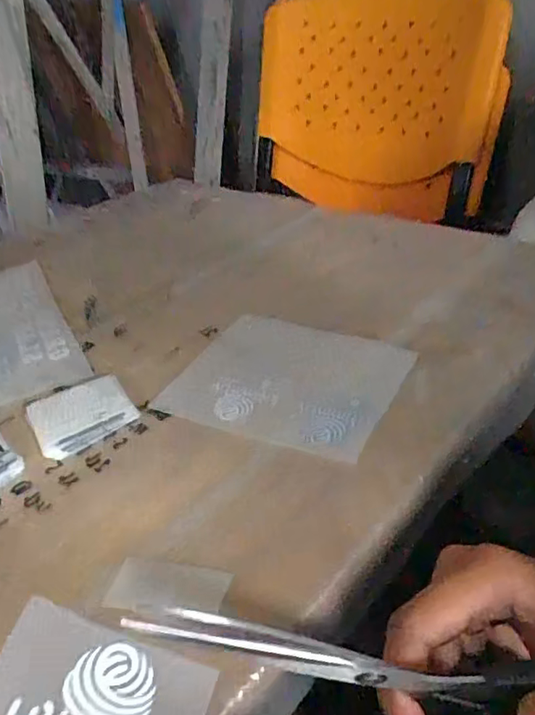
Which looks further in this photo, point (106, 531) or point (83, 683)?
point (106, 531)

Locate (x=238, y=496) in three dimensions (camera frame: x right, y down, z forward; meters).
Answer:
(-0.015, 0.072, 0.281)

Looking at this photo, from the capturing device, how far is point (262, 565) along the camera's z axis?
0.243 meters

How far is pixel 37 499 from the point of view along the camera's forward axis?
0.297 metres

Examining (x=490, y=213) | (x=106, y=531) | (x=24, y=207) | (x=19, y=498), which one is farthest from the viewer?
(x=24, y=207)

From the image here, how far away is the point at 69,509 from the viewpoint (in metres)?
0.288

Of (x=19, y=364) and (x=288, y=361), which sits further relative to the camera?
(x=19, y=364)

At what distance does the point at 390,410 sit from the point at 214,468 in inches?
4.16

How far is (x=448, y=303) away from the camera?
0.418 m

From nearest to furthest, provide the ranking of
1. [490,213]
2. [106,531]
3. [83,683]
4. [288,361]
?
1. [83,683]
2. [106,531]
3. [288,361]
4. [490,213]

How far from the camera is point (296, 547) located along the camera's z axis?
250 millimetres

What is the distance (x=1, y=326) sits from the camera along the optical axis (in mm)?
460

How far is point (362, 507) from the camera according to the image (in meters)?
0.265

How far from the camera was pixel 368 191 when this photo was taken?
1067mm

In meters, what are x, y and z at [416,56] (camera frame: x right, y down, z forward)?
(0.256, -0.515, 0.960)

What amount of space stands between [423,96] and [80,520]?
92.2 centimetres

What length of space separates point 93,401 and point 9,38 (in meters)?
0.963

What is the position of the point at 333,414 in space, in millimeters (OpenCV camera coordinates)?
(39, 33, 319)

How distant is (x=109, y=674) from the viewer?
159 mm

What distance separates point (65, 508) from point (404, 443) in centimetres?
18.4

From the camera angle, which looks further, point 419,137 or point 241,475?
point 419,137

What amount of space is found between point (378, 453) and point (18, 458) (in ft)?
0.671

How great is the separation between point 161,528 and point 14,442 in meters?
0.122
